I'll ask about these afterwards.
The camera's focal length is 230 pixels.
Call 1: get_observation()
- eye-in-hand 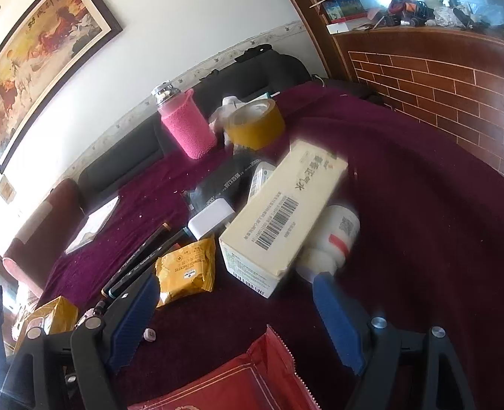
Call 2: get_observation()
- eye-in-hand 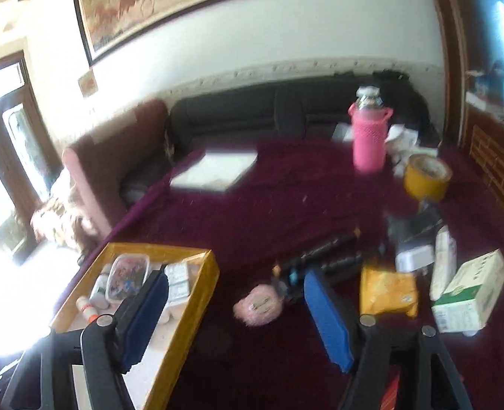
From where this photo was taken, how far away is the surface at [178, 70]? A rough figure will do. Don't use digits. sixty inches
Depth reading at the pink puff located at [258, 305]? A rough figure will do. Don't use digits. ten inches
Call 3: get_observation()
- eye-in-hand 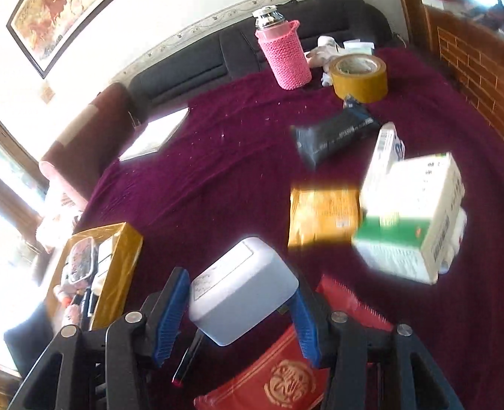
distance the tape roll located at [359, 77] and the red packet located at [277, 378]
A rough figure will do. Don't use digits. sixteen inches
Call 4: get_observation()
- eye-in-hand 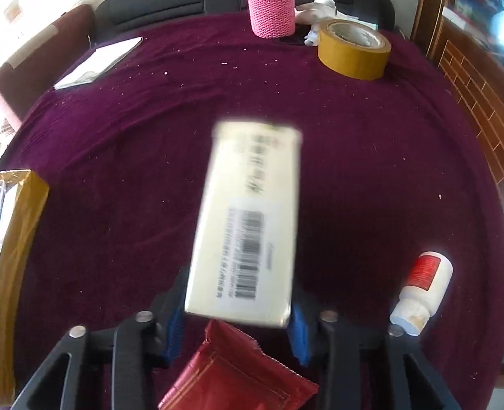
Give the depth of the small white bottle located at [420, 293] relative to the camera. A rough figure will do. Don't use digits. four inches
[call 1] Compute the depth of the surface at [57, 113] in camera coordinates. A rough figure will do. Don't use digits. forty-eight inches
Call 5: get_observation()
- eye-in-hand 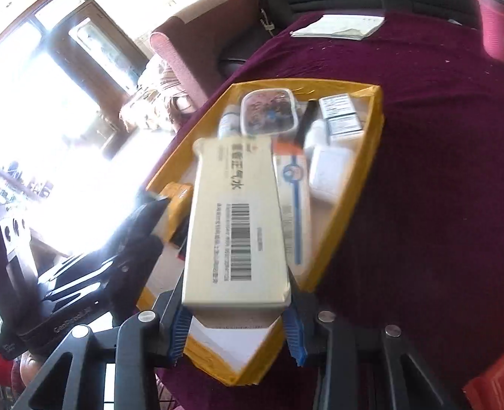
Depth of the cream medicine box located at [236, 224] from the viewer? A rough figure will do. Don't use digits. four inches
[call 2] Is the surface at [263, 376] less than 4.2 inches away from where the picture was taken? no
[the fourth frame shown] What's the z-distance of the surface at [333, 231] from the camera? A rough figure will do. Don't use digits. six inches
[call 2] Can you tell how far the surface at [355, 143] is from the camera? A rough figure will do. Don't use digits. eighteen inches
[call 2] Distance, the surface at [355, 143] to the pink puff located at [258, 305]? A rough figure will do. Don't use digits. sixteen inches
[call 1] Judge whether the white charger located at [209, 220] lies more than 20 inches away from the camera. no
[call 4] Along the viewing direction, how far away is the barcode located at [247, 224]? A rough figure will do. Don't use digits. four inches
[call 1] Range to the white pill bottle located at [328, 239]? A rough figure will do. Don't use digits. six inches
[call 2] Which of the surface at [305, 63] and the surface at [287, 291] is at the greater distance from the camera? the surface at [305, 63]
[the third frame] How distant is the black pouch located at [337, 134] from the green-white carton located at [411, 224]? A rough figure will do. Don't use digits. seven inches
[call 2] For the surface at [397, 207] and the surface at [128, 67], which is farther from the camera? the surface at [128, 67]
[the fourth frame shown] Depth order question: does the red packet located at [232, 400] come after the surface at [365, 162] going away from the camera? no
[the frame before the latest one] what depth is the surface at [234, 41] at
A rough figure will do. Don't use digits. twelve inches
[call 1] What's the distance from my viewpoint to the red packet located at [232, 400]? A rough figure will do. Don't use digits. four inches
